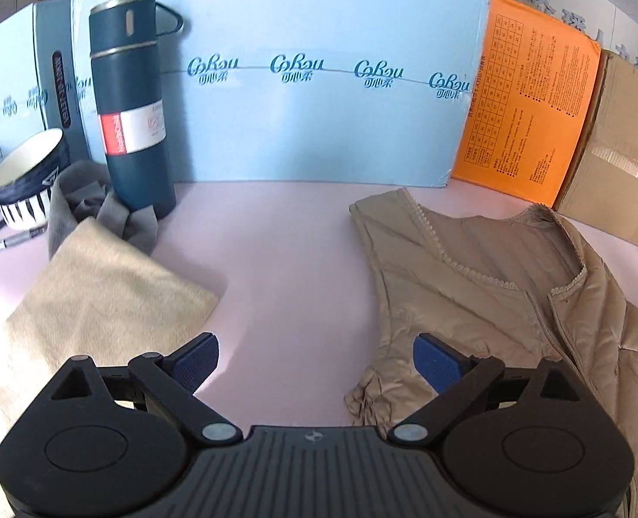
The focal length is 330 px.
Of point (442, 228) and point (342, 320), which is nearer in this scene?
point (342, 320)

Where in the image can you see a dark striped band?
[29,179]

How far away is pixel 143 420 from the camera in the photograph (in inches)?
2.27

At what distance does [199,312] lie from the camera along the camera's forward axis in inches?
8.43

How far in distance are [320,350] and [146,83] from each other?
0.265 meters

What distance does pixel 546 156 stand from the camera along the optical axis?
378 millimetres

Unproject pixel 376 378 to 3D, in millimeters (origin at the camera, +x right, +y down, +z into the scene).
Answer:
(35, 72, 186)

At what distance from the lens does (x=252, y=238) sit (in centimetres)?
29.7

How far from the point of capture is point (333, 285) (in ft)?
0.851

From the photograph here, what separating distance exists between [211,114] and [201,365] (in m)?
0.287

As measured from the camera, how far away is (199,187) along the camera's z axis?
359 millimetres

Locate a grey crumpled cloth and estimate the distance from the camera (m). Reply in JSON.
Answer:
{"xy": [95, 205], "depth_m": 0.284}

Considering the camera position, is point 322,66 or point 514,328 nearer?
point 514,328

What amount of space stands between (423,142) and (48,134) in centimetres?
46.4

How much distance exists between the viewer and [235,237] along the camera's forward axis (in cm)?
29.6

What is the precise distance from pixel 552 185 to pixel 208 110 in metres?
0.486

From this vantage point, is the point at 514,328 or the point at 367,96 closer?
the point at 514,328

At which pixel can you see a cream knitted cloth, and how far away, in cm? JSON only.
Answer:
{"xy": [95, 297], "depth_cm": 20.2}

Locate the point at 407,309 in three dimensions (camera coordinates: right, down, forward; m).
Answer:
(0.061, 0.034, 0.217)

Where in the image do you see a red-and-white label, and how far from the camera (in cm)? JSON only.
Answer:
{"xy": [134, 114], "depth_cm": 23.3}

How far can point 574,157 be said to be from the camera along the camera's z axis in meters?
0.358

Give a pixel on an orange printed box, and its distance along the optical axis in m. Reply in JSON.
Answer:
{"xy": [527, 105], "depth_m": 0.346}

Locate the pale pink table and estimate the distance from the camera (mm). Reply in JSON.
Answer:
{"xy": [291, 258], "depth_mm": 280}
